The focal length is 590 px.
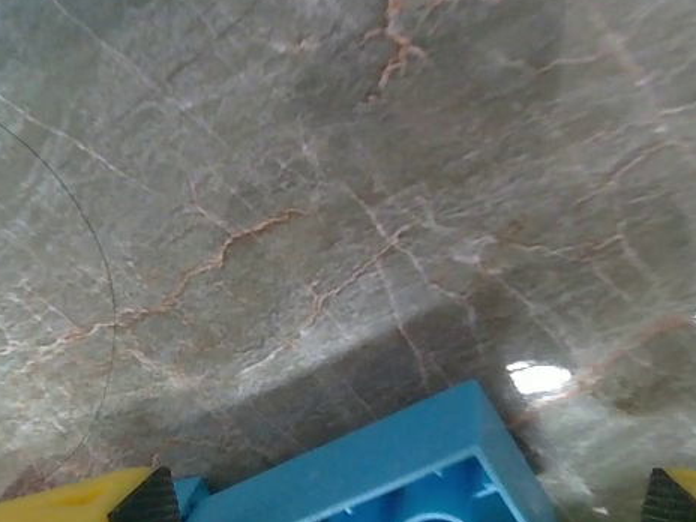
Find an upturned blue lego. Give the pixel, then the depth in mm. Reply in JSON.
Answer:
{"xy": [356, 521], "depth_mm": 98}

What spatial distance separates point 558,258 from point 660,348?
2.5 cm

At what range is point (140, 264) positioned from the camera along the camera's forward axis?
0.358 ft

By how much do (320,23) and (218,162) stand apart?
0.028 m

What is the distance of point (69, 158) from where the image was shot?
4.11 inches

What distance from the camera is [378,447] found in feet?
0.319

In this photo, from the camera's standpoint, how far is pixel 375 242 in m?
0.100

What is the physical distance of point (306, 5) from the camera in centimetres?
8.9

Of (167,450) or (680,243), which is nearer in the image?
(680,243)

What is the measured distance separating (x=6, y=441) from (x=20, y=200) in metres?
0.055

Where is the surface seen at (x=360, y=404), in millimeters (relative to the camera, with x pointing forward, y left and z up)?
(111, -3, -27)

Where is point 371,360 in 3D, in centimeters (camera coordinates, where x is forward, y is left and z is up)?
(10.8, -0.4, -1.8)

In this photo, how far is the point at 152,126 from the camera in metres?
0.100

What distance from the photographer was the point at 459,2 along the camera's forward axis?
85 millimetres

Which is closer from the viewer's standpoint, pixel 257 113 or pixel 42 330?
pixel 257 113

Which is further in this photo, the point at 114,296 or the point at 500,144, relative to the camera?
the point at 114,296

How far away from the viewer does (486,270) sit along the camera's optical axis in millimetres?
98

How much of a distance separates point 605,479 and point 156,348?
0.090 m
